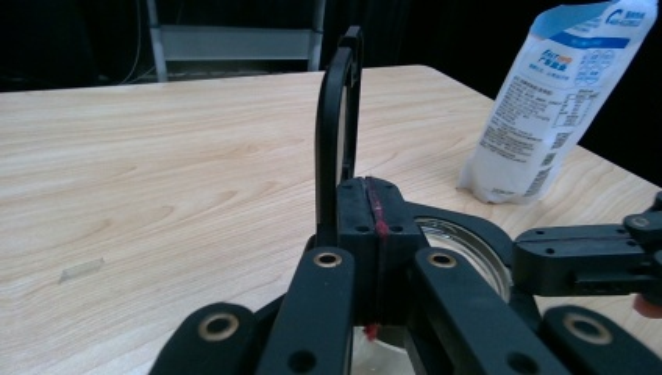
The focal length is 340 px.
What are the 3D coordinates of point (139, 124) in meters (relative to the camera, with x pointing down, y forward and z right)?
(-0.065, 0.343, -0.195)

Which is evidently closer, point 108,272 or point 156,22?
point 108,272

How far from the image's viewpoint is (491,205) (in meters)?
0.33

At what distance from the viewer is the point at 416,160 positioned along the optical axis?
0.37 metres

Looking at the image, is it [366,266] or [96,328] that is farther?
[96,328]

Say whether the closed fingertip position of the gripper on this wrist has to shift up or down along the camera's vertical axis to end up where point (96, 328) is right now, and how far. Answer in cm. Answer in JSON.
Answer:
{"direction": "down", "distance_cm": 6.9}

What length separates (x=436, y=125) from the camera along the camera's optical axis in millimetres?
447

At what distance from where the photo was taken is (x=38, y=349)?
0.563 ft

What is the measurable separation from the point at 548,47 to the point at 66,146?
40.2cm

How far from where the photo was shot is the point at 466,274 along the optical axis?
0.07m

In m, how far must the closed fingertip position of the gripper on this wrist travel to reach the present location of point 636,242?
0.10

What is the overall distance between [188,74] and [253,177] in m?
1.45

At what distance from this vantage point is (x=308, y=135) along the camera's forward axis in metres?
0.38

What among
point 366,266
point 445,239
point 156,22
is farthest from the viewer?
point 156,22

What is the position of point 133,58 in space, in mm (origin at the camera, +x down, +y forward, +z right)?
(-583, 1516, -892)

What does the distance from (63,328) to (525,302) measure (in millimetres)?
226

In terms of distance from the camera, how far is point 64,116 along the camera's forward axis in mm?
334

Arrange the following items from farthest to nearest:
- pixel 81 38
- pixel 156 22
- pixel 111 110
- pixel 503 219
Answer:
pixel 156 22 → pixel 81 38 → pixel 111 110 → pixel 503 219

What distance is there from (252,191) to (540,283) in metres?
0.22

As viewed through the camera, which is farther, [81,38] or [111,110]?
[81,38]

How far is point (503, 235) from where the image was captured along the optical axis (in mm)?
167

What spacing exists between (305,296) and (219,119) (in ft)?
1.15

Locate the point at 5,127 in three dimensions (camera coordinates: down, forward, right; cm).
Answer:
(-5.5, 30.7, -29.7)

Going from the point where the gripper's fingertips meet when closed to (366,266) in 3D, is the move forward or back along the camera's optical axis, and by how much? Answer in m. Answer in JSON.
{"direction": "back", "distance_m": 0.034}

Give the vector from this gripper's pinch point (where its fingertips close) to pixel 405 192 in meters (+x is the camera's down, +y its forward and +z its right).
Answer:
(-0.003, 0.207, 0.060)

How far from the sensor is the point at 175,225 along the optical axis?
24.8 centimetres

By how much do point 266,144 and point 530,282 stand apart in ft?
0.91
